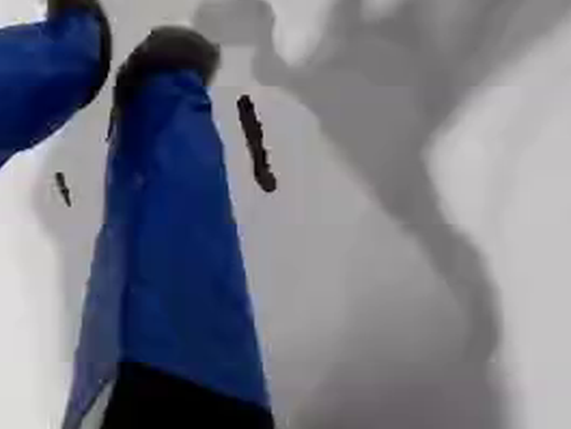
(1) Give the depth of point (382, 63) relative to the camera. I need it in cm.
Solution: 18.8 cm from the camera.
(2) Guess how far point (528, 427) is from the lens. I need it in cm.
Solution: Somewhere near 19.2 cm.
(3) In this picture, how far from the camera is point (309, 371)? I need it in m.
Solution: I'd say 0.204 m.
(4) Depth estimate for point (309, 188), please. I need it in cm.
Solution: Roughly 19.7 cm from the viewpoint.
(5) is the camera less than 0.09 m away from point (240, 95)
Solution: No
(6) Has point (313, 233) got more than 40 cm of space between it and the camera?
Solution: No
